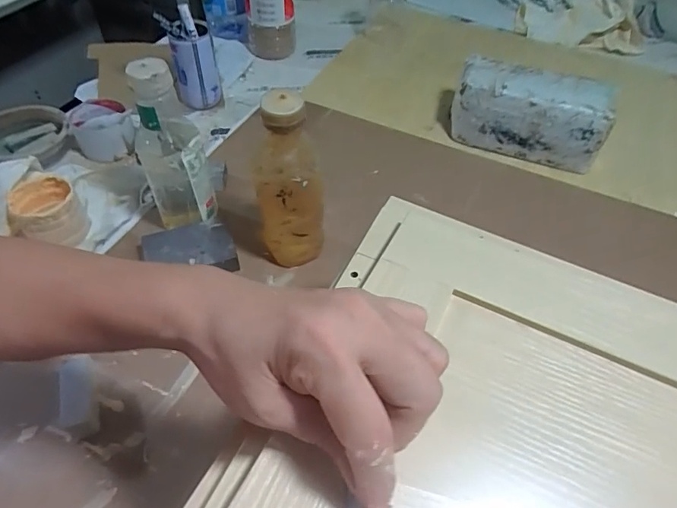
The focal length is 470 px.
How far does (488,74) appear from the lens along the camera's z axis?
67.8cm

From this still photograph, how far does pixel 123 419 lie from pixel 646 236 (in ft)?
2.206

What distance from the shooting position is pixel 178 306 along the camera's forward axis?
220mm

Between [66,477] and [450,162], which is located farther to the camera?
[450,162]

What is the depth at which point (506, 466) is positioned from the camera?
0.226 meters

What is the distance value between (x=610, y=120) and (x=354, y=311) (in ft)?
1.981

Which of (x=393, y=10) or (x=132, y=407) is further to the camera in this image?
(x=393, y=10)

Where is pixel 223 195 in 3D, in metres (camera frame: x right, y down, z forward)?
(-0.159, -0.081, 0.649)

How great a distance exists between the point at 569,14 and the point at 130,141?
3.005ft

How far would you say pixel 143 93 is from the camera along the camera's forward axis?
45.4 cm

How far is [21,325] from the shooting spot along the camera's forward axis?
0.849 ft

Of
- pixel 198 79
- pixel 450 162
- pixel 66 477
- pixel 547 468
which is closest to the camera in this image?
pixel 547 468

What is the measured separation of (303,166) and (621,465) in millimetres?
336

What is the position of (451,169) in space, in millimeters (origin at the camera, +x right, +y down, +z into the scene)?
(163, -122, 679)

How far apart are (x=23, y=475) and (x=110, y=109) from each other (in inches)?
20.63

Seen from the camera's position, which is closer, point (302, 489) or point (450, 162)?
point (302, 489)

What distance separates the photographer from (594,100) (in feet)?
2.118

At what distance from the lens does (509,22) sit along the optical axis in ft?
3.451

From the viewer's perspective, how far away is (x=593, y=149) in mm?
674

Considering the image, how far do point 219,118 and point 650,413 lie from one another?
2.349 ft

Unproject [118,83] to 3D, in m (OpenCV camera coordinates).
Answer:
(-0.394, -0.306, 0.847)

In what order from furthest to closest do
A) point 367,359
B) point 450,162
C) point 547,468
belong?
point 450,162, point 547,468, point 367,359

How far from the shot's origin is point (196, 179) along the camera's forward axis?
0.531 m
